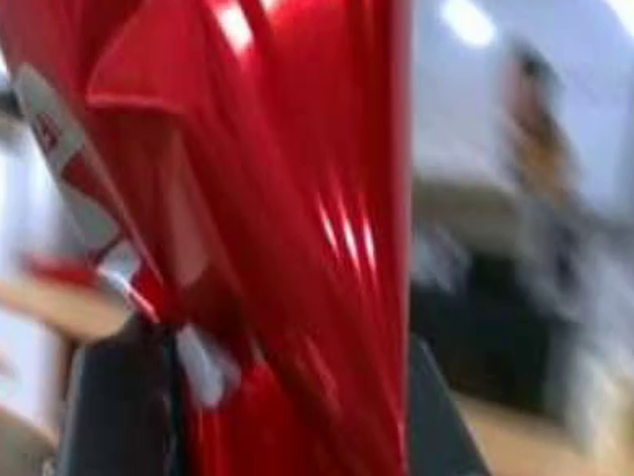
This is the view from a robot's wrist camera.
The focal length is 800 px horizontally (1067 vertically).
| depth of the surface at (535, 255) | 269.2cm |
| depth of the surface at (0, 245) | 383.0cm |
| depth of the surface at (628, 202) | 385.8cm |
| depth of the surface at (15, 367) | 176.2cm |
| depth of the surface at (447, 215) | 274.0cm |
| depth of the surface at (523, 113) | 279.6cm |
